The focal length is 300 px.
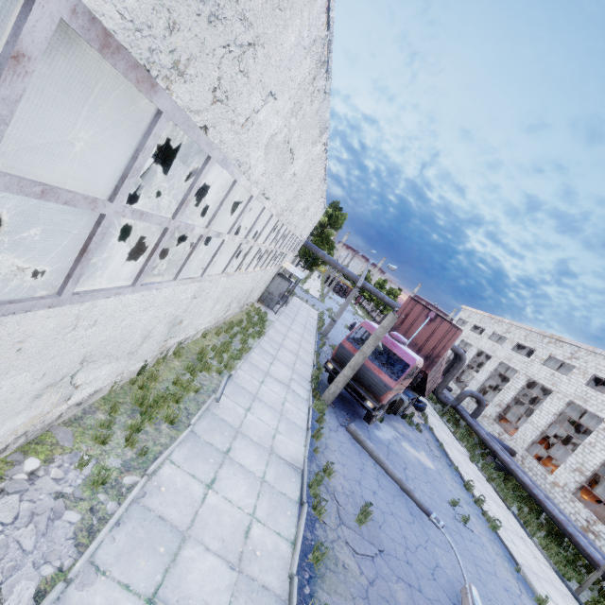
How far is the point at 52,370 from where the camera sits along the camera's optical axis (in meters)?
3.97

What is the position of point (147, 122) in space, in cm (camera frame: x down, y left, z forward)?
(-178, 153, 299)

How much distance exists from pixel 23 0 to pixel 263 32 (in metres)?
2.58

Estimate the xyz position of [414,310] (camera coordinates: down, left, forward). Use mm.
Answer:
(416, -5798, 15656)

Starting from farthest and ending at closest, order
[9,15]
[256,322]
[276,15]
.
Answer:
[256,322]
[276,15]
[9,15]

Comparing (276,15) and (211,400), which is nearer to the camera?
(276,15)

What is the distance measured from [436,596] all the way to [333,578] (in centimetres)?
319

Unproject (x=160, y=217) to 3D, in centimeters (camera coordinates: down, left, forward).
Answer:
(-114, 191, 406)

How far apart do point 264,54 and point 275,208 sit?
5.36 meters

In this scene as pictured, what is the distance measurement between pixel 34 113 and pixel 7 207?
367 centimetres

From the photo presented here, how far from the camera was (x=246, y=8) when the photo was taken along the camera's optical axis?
9.97 ft

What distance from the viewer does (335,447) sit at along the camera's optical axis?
10.0 meters

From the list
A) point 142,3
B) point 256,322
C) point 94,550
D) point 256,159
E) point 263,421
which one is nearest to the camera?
point 142,3

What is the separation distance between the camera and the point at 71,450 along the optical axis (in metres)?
4.86

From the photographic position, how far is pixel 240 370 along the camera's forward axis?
35.0 feet

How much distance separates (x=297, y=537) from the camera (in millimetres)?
5969

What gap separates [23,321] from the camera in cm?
300

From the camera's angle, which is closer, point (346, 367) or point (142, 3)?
point (142, 3)

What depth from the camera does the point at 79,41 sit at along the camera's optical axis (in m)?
17.7

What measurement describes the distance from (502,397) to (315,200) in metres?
26.7

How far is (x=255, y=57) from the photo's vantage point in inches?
144

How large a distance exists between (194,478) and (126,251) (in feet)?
34.9

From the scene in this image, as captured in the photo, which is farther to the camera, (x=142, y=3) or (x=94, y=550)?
(x=94, y=550)
